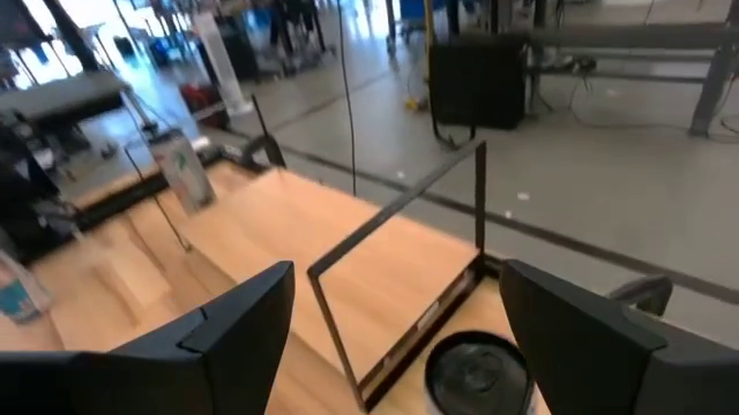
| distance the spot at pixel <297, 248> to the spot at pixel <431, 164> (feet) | 6.5 |
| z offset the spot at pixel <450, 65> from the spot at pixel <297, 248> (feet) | 6.2 |
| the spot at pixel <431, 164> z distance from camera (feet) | 7.7 |
